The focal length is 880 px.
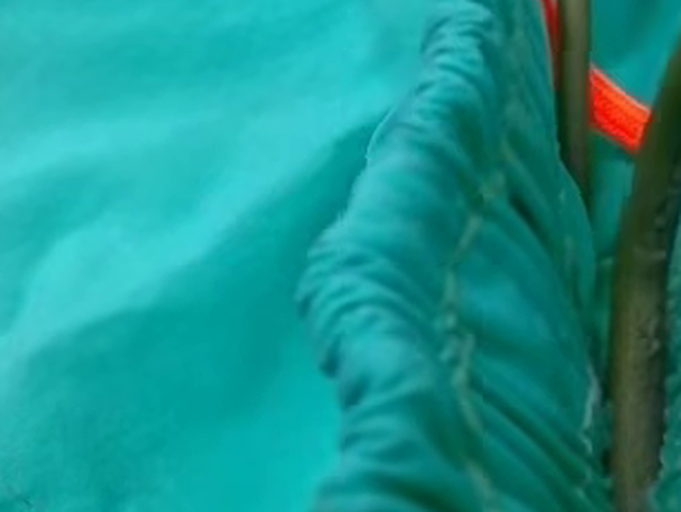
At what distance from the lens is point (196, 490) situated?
4.81 inches

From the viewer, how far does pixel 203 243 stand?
127mm

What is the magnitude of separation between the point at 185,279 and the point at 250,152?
21mm

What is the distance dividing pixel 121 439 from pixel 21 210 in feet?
0.135

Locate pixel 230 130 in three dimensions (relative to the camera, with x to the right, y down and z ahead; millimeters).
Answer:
(-16, -19, 136)

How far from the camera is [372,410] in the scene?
0.072 metres

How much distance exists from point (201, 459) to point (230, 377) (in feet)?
0.038

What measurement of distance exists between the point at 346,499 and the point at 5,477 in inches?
2.88

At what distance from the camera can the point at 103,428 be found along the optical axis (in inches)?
4.91

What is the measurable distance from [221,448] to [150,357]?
16mm

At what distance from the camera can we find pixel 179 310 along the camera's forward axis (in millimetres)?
126

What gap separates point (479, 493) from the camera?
7.1 centimetres

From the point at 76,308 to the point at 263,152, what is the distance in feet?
0.111

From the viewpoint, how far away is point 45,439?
4.93 inches

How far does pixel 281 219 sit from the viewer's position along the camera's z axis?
0.126 metres

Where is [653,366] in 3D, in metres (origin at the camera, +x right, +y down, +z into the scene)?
(0.029, 0.010, 0.078)

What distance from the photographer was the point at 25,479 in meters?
0.125

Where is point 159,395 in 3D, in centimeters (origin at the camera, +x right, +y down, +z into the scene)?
(-2.4, 1.9, 12.5)
